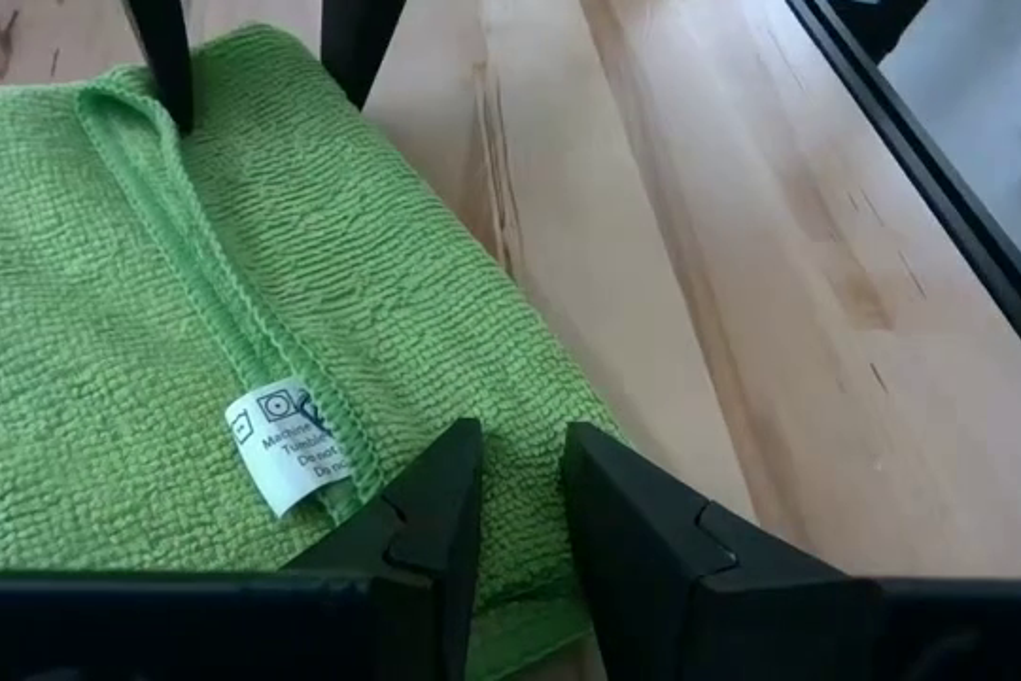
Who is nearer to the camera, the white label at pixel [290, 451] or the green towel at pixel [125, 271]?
The white label.
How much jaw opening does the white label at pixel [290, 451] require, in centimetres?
~1.4 centimetres.
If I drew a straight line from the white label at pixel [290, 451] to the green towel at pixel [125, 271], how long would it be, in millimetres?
~56 millimetres.
